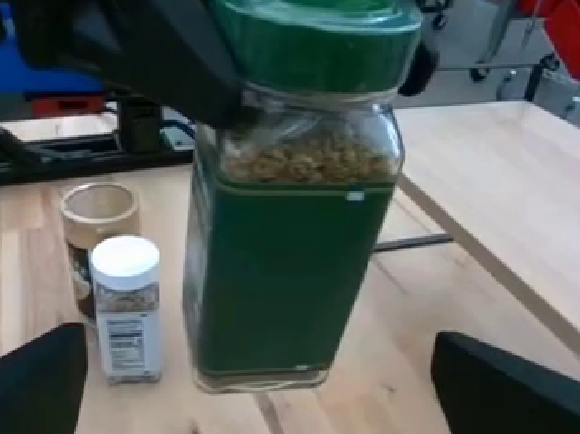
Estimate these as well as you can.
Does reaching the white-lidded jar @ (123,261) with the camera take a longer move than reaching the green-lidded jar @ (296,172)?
Yes.

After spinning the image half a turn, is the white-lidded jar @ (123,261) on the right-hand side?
Yes.

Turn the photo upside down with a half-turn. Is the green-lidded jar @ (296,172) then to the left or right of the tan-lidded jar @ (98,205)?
Left.

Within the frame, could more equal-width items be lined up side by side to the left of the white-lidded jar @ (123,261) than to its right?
No.

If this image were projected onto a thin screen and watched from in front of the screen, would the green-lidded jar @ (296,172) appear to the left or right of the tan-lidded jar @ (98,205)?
Right.

